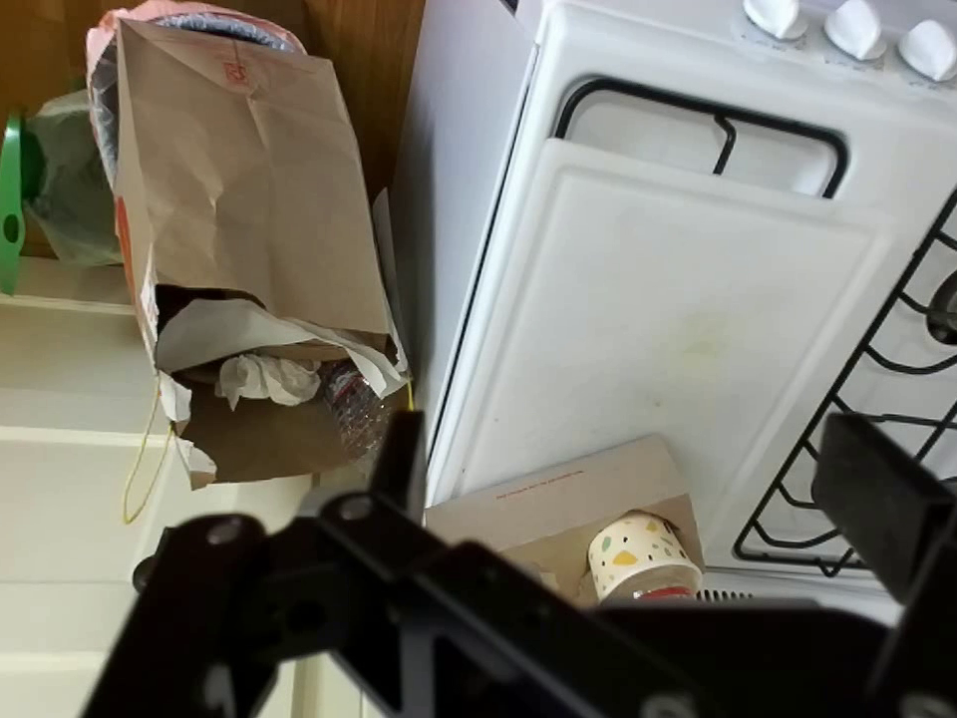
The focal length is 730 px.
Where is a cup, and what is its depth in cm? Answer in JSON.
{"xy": [632, 550], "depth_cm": 56.0}
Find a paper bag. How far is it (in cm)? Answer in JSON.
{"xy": [257, 199], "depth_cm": 67.0}
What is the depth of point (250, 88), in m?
0.728
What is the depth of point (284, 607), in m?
0.112
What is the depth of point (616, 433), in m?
0.627
